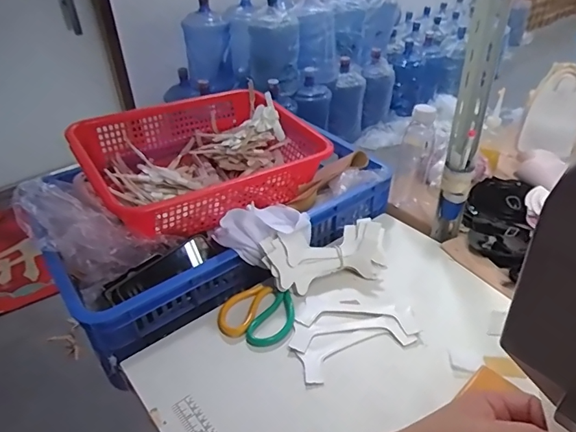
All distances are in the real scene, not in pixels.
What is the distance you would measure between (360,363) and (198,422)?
8.37 inches

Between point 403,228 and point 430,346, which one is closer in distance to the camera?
point 430,346

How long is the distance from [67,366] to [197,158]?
0.959 metres

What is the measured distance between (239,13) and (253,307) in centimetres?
193.3

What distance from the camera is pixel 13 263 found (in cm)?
178.4

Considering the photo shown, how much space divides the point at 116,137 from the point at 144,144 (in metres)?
0.059

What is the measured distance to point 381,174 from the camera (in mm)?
795

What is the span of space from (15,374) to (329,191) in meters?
1.244

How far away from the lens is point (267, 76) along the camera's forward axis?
2233 millimetres

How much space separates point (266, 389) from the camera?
1.756 ft

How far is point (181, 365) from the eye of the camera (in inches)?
21.92

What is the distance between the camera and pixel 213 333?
59.7 cm

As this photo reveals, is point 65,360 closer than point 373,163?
No

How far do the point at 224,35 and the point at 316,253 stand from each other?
5.955 ft

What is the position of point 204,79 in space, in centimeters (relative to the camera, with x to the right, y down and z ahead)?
(-42.6, -69.2, 220.3)

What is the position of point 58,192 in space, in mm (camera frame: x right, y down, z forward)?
(-346, -36, 654)

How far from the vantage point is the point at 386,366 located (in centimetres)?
55.8

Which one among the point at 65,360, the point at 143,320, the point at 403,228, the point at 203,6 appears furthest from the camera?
the point at 203,6

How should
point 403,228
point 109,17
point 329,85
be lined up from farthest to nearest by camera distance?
point 329,85 → point 109,17 → point 403,228

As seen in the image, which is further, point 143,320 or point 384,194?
point 384,194

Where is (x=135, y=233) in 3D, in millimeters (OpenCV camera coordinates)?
(-234, 26, 668)

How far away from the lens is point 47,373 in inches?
55.53

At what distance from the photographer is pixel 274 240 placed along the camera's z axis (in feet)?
2.152
